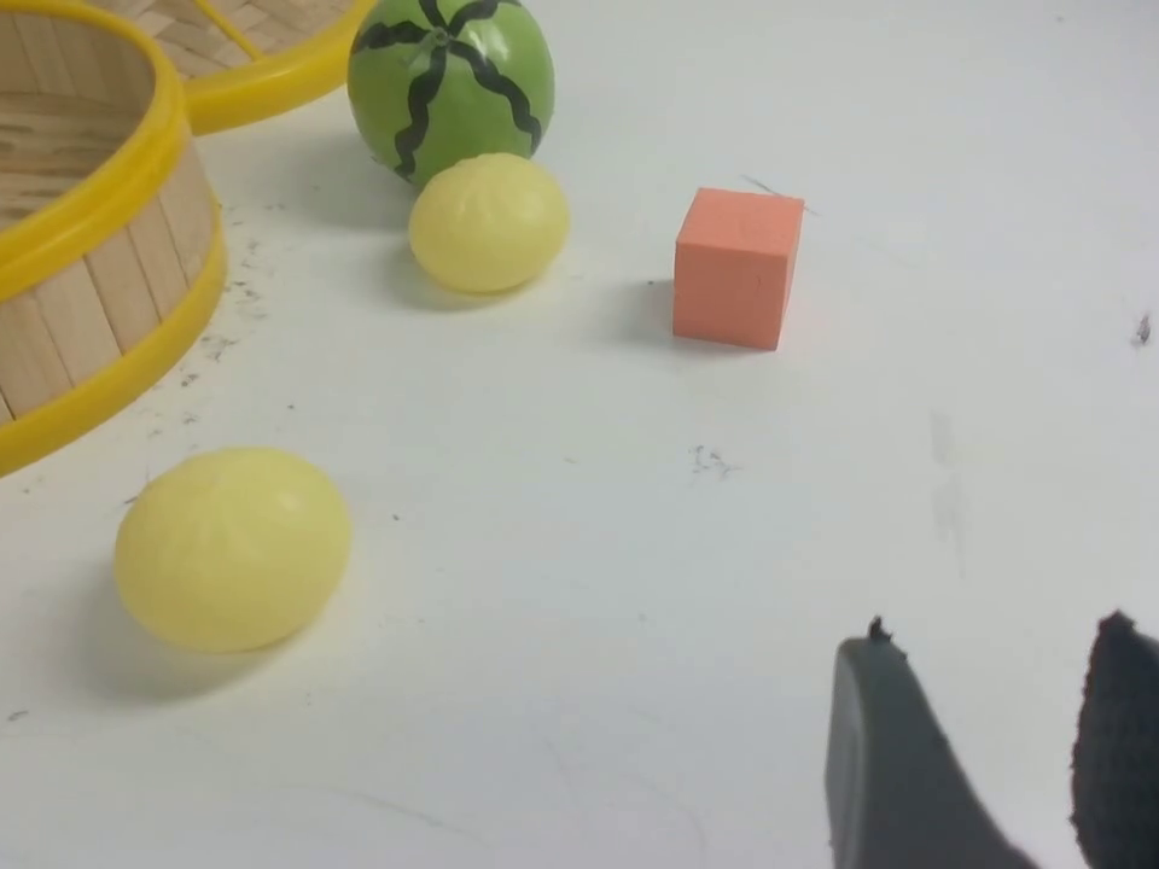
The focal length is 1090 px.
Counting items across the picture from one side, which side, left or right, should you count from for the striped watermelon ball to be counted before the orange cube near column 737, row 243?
left

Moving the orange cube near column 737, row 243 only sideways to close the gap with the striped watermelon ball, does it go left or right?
left

